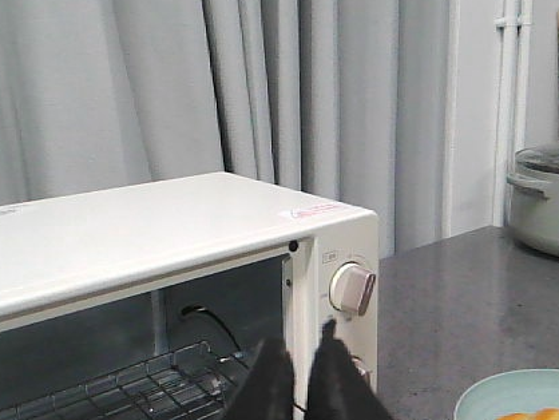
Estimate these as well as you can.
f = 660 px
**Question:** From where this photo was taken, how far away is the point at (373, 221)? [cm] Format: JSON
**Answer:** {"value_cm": 45.8}

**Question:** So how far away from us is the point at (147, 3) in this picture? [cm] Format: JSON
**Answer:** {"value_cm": 73.7}

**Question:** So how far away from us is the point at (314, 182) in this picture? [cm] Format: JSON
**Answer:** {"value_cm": 91.3}

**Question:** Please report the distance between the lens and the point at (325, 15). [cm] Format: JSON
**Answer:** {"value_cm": 87.6}

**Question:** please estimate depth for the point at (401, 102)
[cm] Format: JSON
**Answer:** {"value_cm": 101.0}

